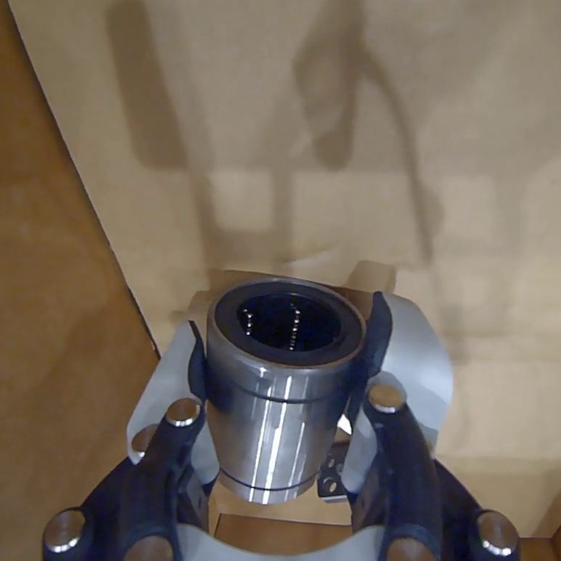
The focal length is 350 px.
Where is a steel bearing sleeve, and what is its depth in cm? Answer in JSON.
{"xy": [282, 397], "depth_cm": 9.5}
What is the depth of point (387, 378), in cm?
9.0
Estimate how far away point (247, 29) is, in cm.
8.8
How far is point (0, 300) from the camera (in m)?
0.091
